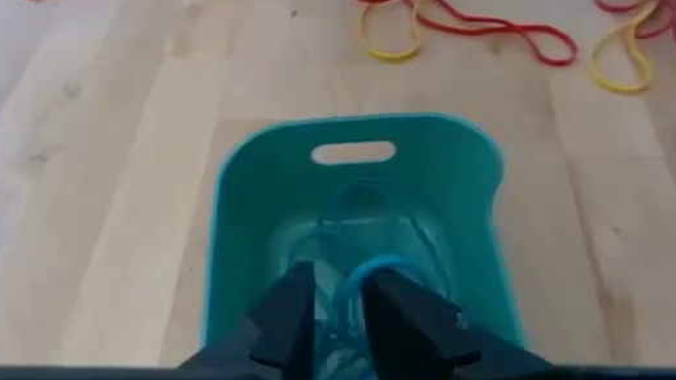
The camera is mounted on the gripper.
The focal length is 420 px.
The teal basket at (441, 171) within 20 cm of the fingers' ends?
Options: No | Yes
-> Yes
